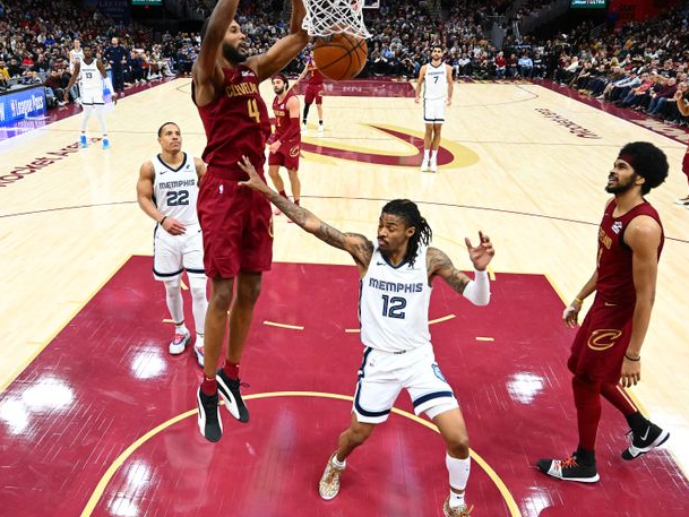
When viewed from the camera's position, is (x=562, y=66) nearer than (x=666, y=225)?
No

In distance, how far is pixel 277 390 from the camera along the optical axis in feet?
15.8

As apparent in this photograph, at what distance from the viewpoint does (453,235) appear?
326 inches

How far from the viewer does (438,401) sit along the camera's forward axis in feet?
11.0

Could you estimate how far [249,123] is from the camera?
332 cm

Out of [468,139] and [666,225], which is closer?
[666,225]

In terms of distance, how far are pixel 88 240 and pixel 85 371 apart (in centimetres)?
318

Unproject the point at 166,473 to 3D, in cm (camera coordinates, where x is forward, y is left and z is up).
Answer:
(388, 102, -123)

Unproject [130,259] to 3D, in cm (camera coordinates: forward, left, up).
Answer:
(720, 228, -1)

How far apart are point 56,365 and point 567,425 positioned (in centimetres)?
363

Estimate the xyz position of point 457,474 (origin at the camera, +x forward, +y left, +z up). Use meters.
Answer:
(3.42, -0.56, -1.07)

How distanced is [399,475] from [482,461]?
0.54 meters

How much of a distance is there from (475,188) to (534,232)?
7.33ft

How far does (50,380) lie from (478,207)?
6.45m

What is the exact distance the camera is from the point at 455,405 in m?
3.39

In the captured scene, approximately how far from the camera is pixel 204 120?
3.39 meters

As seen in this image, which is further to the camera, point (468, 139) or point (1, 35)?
point (1, 35)

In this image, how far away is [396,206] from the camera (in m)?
3.32

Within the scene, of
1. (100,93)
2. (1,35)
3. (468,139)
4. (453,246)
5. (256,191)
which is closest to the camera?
(256,191)

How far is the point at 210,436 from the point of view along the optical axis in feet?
12.1

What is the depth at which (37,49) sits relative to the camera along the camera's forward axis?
22079mm

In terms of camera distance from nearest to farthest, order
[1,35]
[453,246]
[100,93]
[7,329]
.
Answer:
[7,329], [453,246], [100,93], [1,35]

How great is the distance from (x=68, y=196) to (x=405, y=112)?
35.2ft
